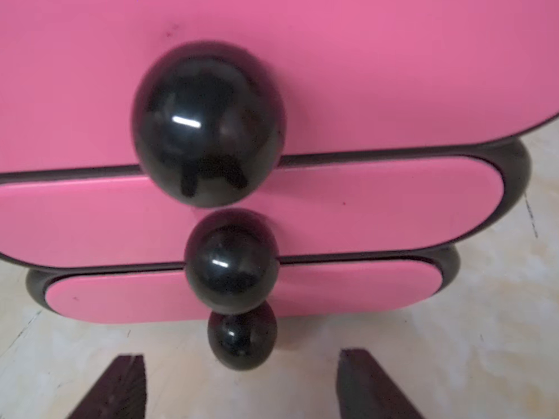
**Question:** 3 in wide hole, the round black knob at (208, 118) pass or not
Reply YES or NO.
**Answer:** YES.

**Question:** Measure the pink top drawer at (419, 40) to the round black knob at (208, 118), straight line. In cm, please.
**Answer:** It comes to 4.5 cm.

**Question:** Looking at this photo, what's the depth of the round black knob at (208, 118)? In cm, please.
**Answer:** About 7.0 cm from the camera.

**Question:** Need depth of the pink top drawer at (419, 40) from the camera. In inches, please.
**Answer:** Roughly 3.0 in.

